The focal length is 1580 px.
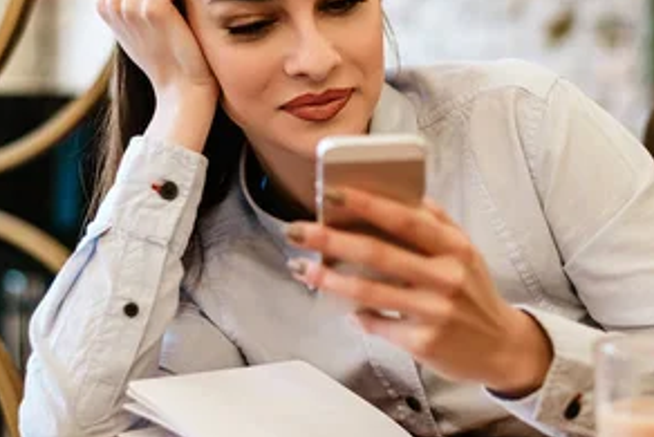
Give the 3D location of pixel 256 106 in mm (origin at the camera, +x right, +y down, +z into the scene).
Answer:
(-59, -94, 1329)

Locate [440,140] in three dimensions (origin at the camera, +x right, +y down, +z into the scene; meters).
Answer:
(0.10, -0.07, 1.41)

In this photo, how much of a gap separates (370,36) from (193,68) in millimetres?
178

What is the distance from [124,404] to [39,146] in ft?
3.25

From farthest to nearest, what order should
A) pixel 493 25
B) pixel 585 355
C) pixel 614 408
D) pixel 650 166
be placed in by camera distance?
pixel 493 25
pixel 650 166
pixel 585 355
pixel 614 408

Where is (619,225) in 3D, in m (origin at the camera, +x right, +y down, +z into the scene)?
(0.24, 0.01, 1.27)

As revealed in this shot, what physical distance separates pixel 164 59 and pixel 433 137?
0.25 metres

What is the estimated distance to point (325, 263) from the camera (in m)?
0.98

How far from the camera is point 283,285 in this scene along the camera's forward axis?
4.61 ft

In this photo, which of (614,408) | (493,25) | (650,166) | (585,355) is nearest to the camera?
(614,408)

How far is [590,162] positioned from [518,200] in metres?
0.07

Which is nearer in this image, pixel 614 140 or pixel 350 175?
pixel 350 175

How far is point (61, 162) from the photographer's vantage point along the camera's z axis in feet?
13.9

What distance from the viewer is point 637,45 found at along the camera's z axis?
196 inches

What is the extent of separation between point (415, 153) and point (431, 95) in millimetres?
511

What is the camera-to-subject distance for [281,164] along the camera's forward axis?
56.2 inches

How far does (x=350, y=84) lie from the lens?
1.29 m

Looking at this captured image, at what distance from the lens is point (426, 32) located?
528cm

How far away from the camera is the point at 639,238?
1261 mm

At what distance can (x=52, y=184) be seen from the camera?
422 cm

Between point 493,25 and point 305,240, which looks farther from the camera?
point 493,25

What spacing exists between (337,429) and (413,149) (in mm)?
314

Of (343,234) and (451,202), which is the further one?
(451,202)
